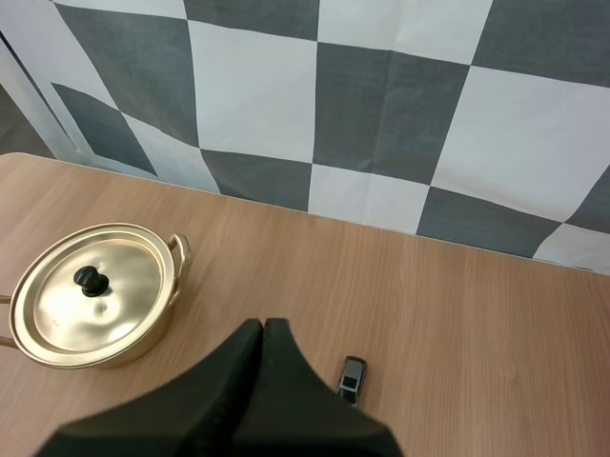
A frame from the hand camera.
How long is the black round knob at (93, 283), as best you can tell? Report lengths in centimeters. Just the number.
3
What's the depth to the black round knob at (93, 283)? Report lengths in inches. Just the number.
15
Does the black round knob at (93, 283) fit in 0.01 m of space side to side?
No.
